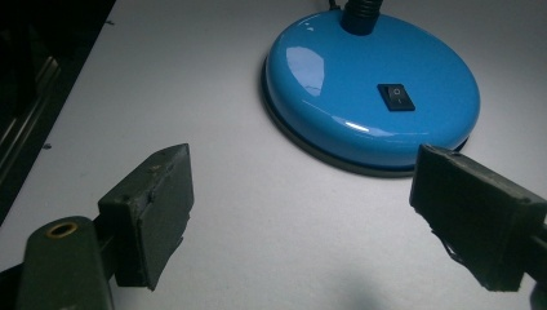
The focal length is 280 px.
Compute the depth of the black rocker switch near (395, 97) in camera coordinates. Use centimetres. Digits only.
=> 15.5
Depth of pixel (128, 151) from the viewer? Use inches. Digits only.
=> 6.0
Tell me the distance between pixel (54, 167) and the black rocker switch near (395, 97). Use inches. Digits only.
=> 7.3
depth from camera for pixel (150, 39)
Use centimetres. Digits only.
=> 21.3
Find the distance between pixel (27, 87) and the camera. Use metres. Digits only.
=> 1.059
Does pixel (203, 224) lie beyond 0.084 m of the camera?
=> yep
